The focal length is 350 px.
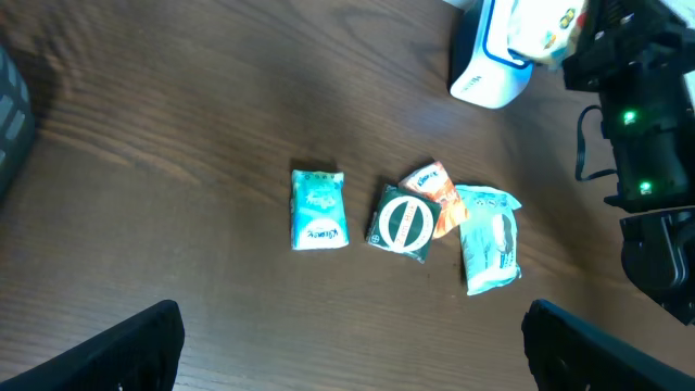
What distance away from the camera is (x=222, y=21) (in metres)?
0.376

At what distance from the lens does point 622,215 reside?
1.749ft

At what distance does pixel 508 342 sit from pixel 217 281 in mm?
334

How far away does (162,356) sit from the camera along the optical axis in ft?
0.284

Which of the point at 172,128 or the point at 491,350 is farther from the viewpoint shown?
the point at 491,350

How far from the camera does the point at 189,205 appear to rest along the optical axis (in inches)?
12.79

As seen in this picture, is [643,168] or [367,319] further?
[367,319]

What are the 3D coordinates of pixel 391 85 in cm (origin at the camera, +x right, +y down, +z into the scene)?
(5.0, -13.7, 43.5)

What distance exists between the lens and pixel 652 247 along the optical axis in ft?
0.889

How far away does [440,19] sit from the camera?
0.488 meters

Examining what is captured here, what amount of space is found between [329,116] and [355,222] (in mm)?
121

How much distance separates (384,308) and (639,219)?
0.237m

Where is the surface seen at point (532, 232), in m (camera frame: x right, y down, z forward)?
(0.239, 0.048, 0.462)

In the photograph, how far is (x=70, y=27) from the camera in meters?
0.322

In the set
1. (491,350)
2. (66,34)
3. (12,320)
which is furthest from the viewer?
(491,350)

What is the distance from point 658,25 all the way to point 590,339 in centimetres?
32.4

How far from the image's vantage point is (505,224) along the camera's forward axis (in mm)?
396
